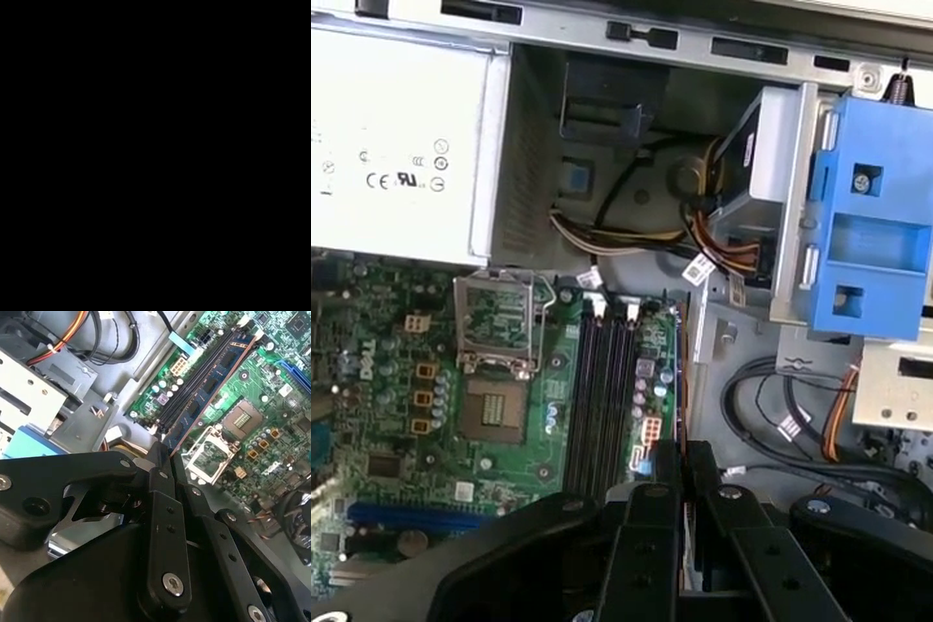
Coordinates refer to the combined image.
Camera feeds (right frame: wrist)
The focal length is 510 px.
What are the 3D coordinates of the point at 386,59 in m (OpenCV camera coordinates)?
(-0.084, -0.090, 0.185)

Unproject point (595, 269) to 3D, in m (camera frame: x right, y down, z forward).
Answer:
(-0.017, -0.027, 0.330)

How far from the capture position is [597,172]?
337mm

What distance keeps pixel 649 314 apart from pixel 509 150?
16.1 cm

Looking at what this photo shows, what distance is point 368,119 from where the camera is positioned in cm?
18.7

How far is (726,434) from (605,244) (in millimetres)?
156

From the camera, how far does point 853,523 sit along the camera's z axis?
99mm

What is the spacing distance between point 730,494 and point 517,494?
10.18 inches

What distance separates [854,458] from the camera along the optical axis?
32.3cm

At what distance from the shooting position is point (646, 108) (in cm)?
18.8

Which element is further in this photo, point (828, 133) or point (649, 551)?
point (828, 133)

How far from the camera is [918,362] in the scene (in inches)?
7.45

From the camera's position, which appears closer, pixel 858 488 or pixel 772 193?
pixel 772 193

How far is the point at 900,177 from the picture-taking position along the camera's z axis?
0.175m

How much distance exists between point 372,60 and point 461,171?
4.9 cm

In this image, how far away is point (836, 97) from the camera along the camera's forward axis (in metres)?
0.181

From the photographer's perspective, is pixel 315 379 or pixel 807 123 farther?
pixel 315 379

